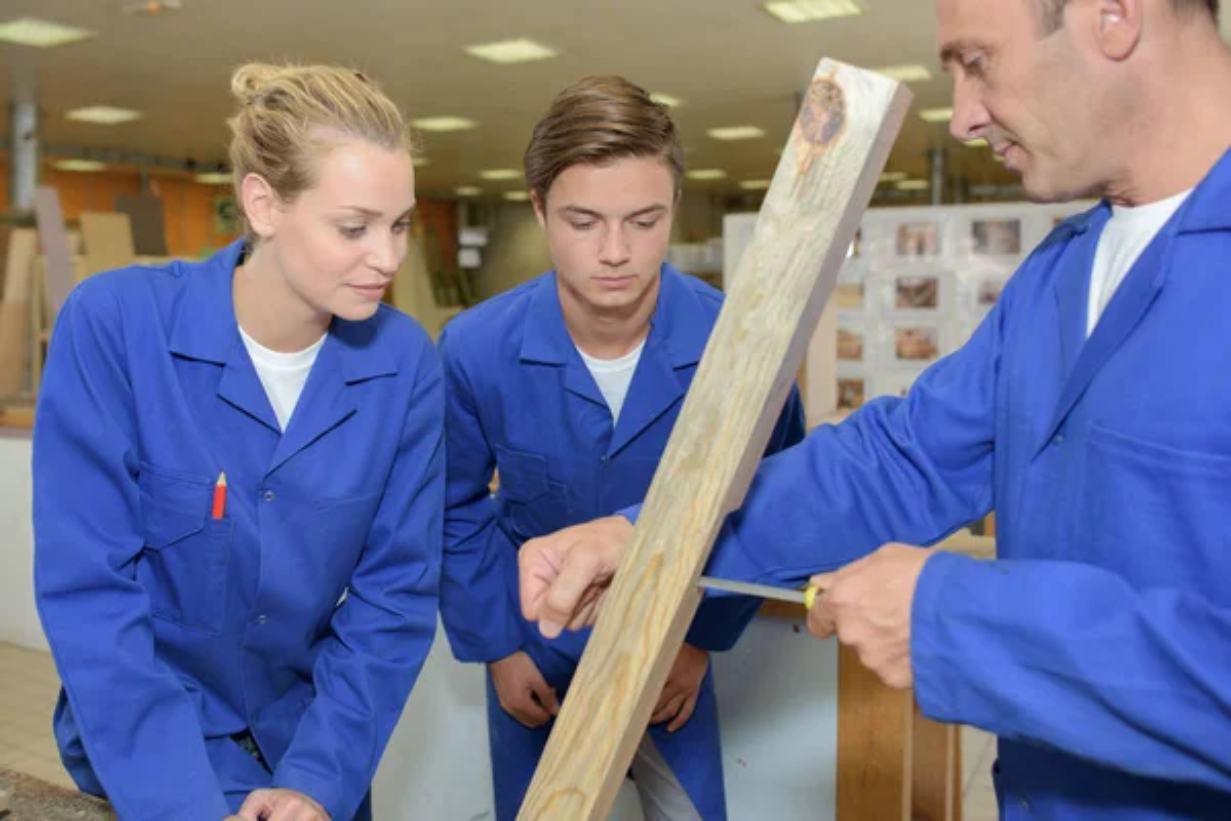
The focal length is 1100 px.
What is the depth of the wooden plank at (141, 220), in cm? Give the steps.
Edges: (141, 192), (141, 256)
Physical size ≈ 33.0 cm
Size in the image = 256 - 192 = 64 px
Depth = focal length × physical size / size in the image = 1100 × 33.0 / 64 = 567.2 cm
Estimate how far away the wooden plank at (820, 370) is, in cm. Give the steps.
Edges: (829, 300), (829, 418)
Physical size ≈ 33.5 cm
Size in the image = 418 - 300 = 118 px
Depth = focal length × physical size / size in the image = 1100 × 33.5 / 118 = 312.3 cm
